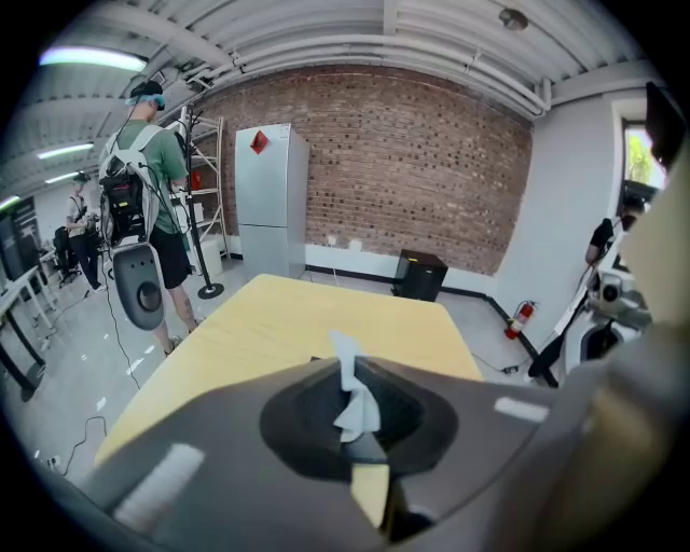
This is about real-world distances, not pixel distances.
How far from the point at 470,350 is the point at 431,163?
1.90 m

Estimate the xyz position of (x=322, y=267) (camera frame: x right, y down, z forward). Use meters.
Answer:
(-0.356, -0.118, 2.110)

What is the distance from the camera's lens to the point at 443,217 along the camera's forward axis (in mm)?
1656

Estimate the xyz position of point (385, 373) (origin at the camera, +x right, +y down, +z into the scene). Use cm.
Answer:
(1.9, 5.3, 8.1)

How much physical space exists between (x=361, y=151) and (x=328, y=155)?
36.2cm

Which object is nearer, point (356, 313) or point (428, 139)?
point (356, 313)

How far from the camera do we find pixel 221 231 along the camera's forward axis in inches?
79.83

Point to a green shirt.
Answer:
(165,154)

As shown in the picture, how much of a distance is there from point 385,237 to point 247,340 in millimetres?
1799

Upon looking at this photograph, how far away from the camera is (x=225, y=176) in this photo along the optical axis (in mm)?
1671

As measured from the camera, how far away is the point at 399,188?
158.8 cm

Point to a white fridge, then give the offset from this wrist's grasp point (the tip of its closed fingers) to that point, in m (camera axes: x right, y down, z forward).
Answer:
(264, 199), offset (-0.737, -0.712, 1.110)

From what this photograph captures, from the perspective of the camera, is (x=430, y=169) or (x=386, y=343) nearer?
(x=386, y=343)

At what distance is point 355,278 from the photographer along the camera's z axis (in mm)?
2098

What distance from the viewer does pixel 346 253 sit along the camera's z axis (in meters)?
2.01

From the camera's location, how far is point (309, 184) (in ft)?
5.51

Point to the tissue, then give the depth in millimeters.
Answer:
(353,390), 88 millimeters

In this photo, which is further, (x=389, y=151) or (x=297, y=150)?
(x=389, y=151)

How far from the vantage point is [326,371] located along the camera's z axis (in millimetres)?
80

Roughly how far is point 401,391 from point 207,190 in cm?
260.2
